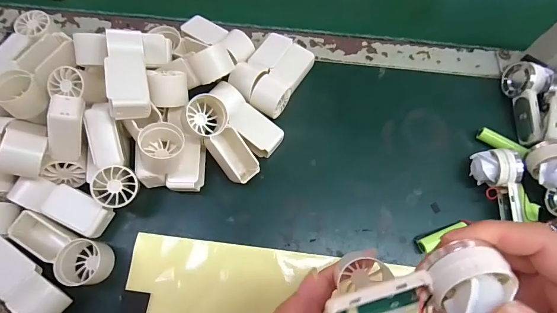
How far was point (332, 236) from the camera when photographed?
13.06 inches

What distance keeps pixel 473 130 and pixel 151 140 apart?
1.146ft

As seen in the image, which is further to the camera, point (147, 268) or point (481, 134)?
point (481, 134)

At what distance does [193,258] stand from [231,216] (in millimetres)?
55

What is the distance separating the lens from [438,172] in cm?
35.3

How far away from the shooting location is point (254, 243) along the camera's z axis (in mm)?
335

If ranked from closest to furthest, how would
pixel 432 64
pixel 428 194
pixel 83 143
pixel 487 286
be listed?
pixel 487 286 < pixel 83 143 < pixel 428 194 < pixel 432 64

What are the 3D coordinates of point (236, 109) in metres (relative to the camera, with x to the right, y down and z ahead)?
(-0.045, -0.050, 0.351)

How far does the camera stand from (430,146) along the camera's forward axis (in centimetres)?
36.5

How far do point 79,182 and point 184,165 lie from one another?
0.109 meters

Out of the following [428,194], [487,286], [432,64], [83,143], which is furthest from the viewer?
[432,64]

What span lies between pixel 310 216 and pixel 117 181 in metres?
0.190

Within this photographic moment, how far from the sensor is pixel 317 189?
35.1 cm

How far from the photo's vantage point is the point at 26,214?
313 mm

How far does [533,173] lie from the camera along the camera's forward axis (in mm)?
324

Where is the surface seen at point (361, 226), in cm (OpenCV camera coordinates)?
(8.4, 7.1, 33.6)

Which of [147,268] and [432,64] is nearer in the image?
[147,268]

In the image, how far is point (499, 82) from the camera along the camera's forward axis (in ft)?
1.292

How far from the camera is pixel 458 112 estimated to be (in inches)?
15.02

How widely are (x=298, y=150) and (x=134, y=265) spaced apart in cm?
20.3

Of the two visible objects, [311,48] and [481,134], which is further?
[311,48]

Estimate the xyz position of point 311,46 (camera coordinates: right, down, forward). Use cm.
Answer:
(4.3, -14.0, 42.0)

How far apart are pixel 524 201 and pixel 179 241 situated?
1.131ft
